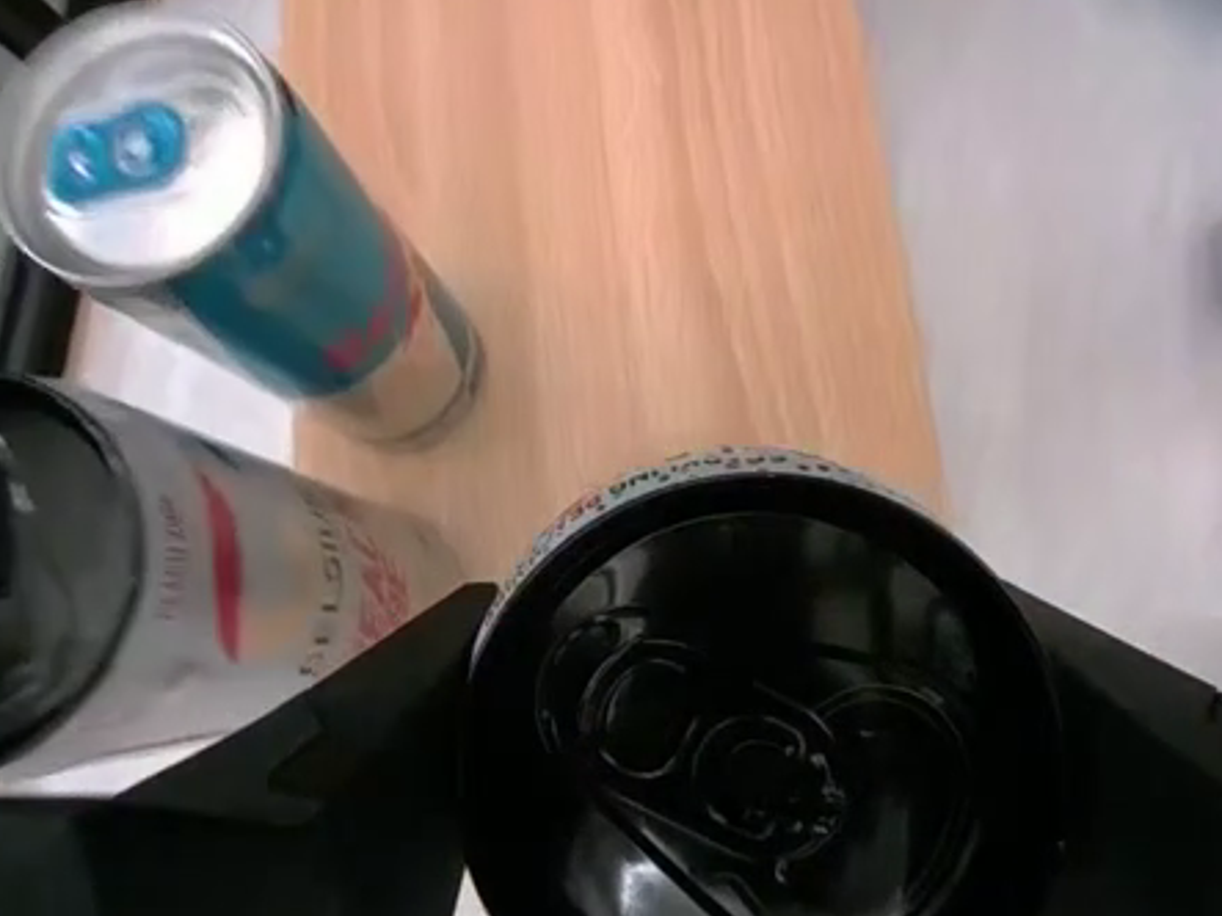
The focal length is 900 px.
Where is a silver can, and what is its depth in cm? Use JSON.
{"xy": [59, 589], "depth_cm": 11.2}
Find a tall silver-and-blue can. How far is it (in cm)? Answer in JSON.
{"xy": [175, 191], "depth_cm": 14.6}
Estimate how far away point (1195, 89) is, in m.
0.318
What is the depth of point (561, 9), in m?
0.299
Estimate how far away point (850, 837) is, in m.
0.076
